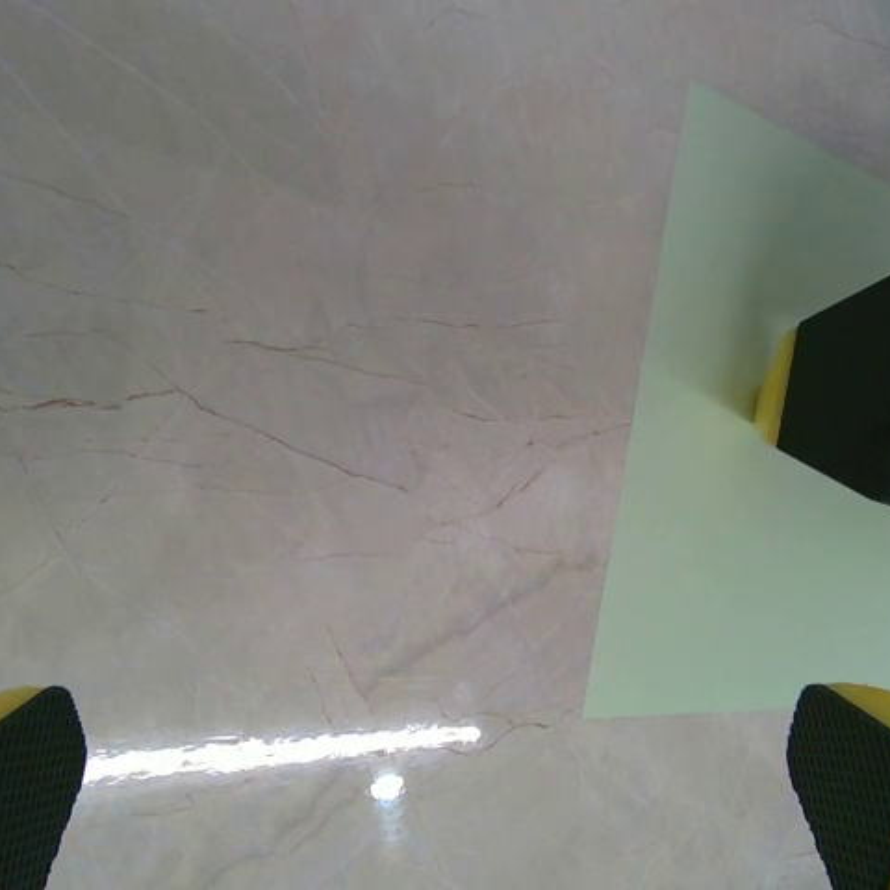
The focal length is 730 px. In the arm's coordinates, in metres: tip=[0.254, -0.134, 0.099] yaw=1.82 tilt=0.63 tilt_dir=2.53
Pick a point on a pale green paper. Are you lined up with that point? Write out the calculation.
Pale green paper: at (761, 583)
Spot straight below the gripper: (254, 583)
Offset right in the image ≈ 0.172 m
Offset up in the image ≈ -0.021 m
Image right, in the arm's axes = (cos(yaw), sin(yaw)) = (cos(1.82), sin(1.82)) = (-0.247, 0.969)
Image up, in the arm's axes = (-sin(yaw), cos(yaw)) = (-0.969, -0.247)
Move = offset right · image right + offset up · image up = 0.172 · (-0.247, 0.969) + (-0.021) · (-0.969, -0.247) = (-0.022, 0.172) m
Goal = tip + move = (0.254, -0.134) + (-0.022, 0.172) = (0.232, 0.038) m
Distance to move = √((-0.022)² + 0.172²) = 0.173 m
Lined up (within 0.02 m)? 0.173 ≥ 0.02, so no
